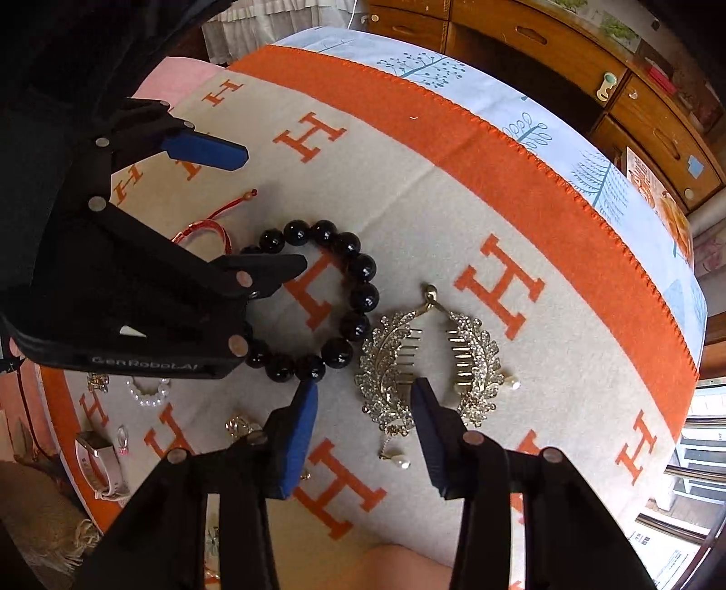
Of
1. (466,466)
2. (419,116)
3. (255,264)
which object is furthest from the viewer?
(419,116)

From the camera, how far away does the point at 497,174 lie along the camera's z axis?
159 mm

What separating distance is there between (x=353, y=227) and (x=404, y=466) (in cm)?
13.5

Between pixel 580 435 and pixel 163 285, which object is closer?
pixel 163 285

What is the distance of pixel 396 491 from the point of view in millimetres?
123

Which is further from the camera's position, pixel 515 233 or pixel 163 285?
pixel 515 233

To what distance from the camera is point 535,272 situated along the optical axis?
14.3 centimetres

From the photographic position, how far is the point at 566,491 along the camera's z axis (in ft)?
0.150

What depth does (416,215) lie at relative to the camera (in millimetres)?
155

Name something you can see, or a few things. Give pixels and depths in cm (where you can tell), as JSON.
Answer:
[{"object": "pink-strapped watch", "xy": [97, 462]}, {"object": "pearl bracelet", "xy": [145, 397]}, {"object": "rhinestone leaf hair clip", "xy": [477, 354], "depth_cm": 13.4}, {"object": "black bead bracelet", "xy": [363, 268]}]

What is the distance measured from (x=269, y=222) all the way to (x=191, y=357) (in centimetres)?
11.2

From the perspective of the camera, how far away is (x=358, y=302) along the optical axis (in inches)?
5.36

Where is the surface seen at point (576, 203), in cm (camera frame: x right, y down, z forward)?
(16.0, -8.3, 15.1)

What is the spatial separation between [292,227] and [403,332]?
0.084 meters

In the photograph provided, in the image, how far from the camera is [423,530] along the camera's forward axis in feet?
0.381

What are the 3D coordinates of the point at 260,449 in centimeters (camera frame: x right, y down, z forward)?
(-3.0, 4.0, 7.0)

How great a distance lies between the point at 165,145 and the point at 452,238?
16.5 centimetres

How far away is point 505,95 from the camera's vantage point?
0.599 feet
